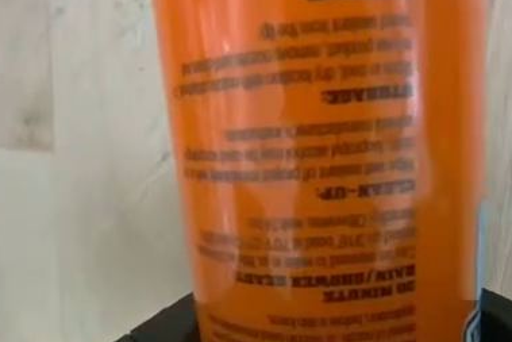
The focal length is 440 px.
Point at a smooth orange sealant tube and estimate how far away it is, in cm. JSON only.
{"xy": [323, 54], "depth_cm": 5.2}
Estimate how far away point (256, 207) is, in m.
0.058
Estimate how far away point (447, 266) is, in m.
0.061
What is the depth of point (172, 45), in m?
0.061
